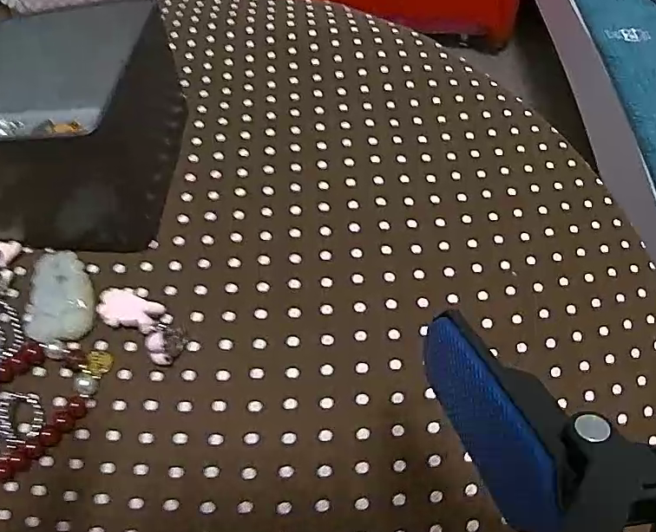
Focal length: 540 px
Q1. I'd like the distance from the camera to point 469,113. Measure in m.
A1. about 0.252 meters

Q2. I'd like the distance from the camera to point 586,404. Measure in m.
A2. about 0.174 meters

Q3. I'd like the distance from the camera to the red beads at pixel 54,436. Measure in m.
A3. about 0.166 meters

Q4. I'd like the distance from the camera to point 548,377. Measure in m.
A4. about 0.181 meters

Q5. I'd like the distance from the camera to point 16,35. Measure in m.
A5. about 0.214 meters

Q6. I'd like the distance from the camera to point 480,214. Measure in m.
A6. about 0.221 meters

